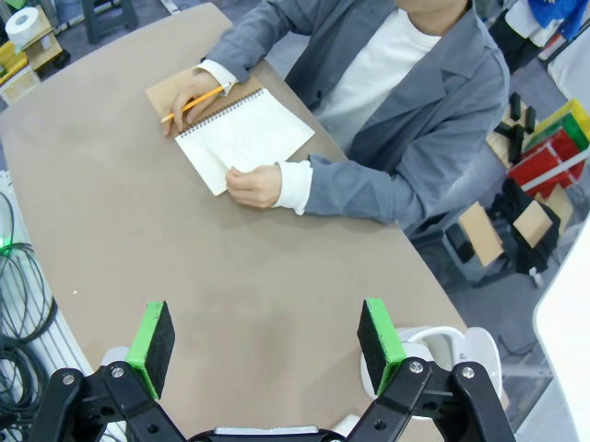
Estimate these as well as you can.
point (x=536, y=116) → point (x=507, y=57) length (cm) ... 126.7
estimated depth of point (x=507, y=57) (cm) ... 131.2
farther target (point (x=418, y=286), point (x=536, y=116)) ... point (x=536, y=116)
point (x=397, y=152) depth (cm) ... 58.8
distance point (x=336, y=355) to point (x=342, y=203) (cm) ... 25.2
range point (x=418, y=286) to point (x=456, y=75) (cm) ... 37.7
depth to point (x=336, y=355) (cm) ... 52.7
